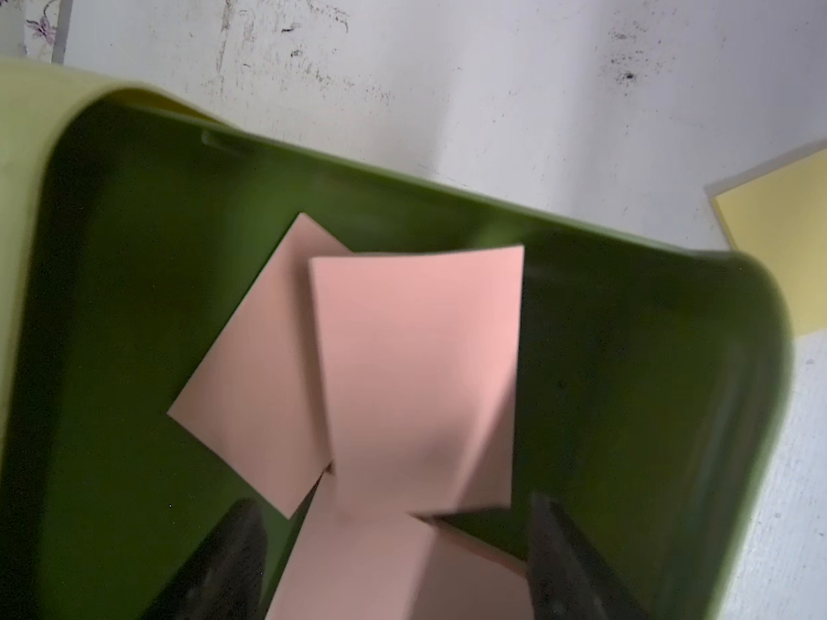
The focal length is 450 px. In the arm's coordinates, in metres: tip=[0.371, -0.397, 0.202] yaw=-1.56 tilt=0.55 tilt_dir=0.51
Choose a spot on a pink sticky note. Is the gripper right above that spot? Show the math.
Pink sticky note: at (395, 424)
Where the gripper would land: (444, 453)
Offset right in the image ~ -0.014 m
Offset up in the image ~ 0.008 m
Image right, in the arm's axes = (cos(yaw), sin(yaw)) = (cos(-1.56), sin(-1.56)) = (0.011, -1.000)
Image up, in the arm's axes = (-sin(yaw), cos(yaw)) = (1.000, 0.011)
Move = offset right * image right + offset up * image up = -0.014 * (0.011, -1.000) + 0.008 * (1.000, 0.011) = (0.008, 0.014) m
New position = tip + move = (0.371, -0.397) + (0.008, 0.014) = (0.379, -0.383) m
Length of the move = sqrt(0.008**2 + 0.014**2) = 0.016 m
Lined up (within 0.02 m)? 0.016 < 0.02, so yes
